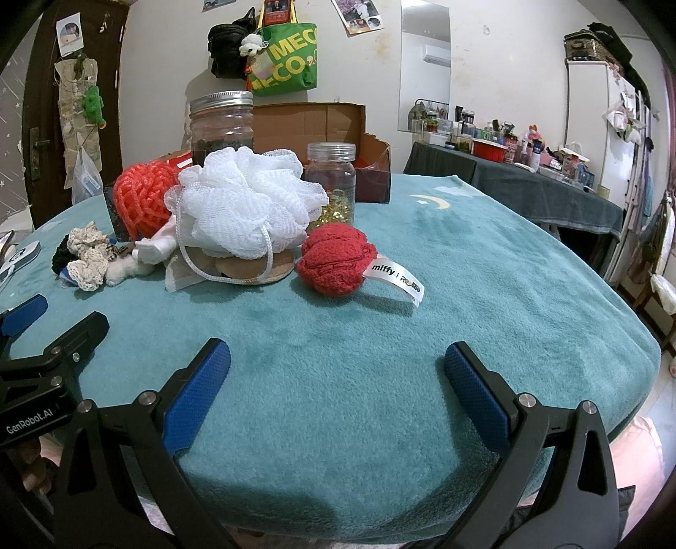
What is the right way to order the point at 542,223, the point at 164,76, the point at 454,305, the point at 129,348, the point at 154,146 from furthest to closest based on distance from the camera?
the point at 154,146
the point at 164,76
the point at 542,223
the point at 454,305
the point at 129,348

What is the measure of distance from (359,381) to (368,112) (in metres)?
1.369

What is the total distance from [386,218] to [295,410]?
0.700 ft

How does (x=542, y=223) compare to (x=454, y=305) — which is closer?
(x=454, y=305)

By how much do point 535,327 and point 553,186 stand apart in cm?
99.0

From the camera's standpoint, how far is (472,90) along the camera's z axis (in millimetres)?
1062

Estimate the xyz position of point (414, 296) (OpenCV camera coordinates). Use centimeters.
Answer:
(3.8, 1.3, 12.2)

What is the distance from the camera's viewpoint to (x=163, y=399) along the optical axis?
0.059 m

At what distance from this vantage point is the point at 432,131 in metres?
1.163

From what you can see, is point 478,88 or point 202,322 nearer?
point 202,322

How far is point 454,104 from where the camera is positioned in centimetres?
111.8

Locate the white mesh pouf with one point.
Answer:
[245,202]

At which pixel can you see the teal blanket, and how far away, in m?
(485, 270), 0.174 m

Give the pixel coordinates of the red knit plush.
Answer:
(335, 263)

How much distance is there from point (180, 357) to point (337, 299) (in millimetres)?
88

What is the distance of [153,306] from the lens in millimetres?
129

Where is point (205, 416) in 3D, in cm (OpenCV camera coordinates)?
(-4.8, 5.4, 7.7)

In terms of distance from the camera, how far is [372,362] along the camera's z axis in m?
0.106

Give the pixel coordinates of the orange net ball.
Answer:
(141,202)

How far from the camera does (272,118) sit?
0.455 meters

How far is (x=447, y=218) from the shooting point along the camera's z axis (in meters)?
0.272
